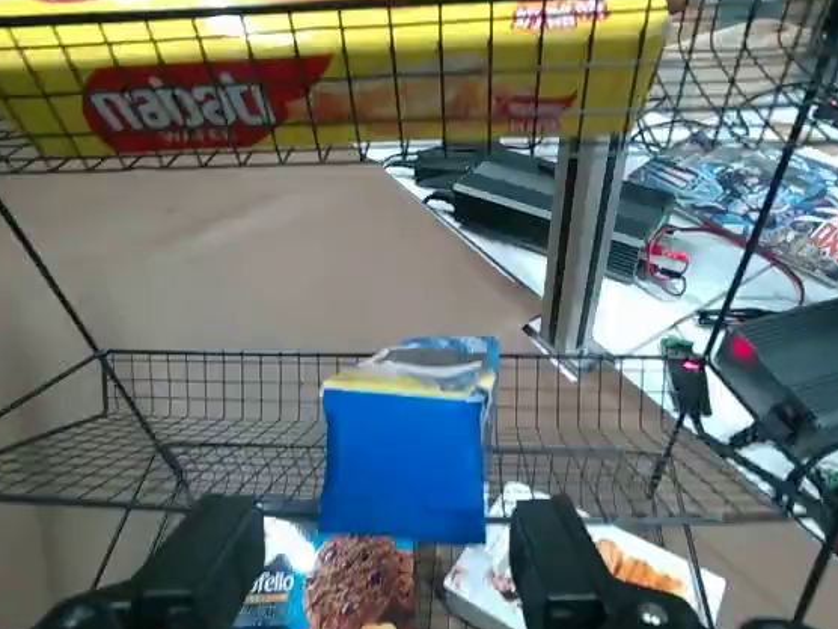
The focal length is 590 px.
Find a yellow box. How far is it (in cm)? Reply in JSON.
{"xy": [285, 76], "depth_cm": 16.1}
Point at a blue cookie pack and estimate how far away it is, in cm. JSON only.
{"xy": [409, 414], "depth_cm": 19.4}
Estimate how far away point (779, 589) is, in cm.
41.4
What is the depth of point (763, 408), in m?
0.507
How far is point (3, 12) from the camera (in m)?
0.171
